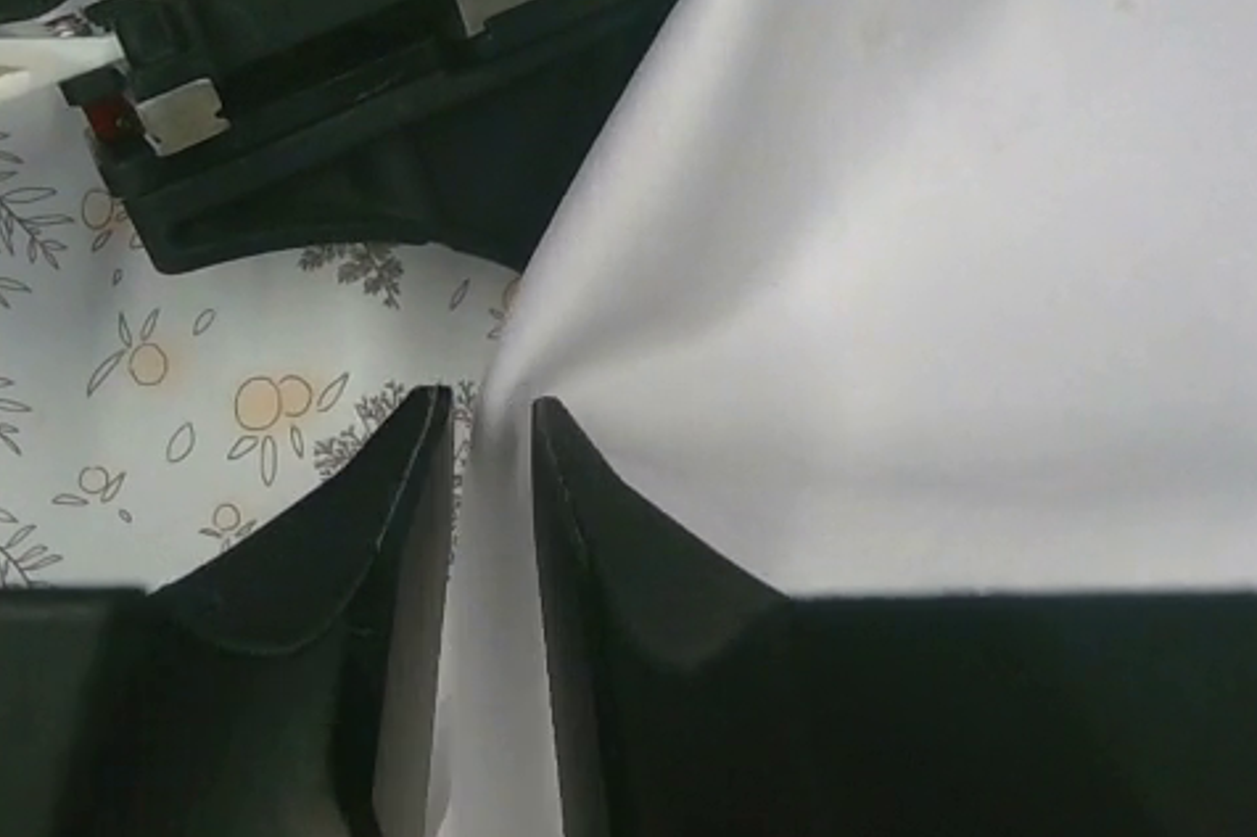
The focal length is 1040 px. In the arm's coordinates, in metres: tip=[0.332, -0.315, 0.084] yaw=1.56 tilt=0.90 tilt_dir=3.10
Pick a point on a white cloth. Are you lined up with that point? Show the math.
White cloth: pixel (946, 273)
Where the gripper would land if lowered straight down: (482, 404)
Error right in the picture ≈ 0.093 m
Error up in the picture ≈ 0.023 m
Picture right, in the arm's axes = (cos(yaw), sin(yaw)) = (cos(1.56), sin(1.56)) = (0.011, 1.000)
Picture up, in the arm's axes = (-sin(yaw), cos(yaw)) = (-1.000, 0.011)
Move = error right × picture right + error up × picture up = 0.093 × (0.011, 1.000) + 0.023 × (-1.000, 0.011) = (-0.022, 0.093) m
New position = tip + move = (0.332, -0.315) + (-0.022, 0.093) = (0.310, -0.222) m
Distance to move = √((-0.022)² + 0.093²) = 0.096 m
Lined up (within 0.02 m)? 0.096 ≥ 0.02, so no
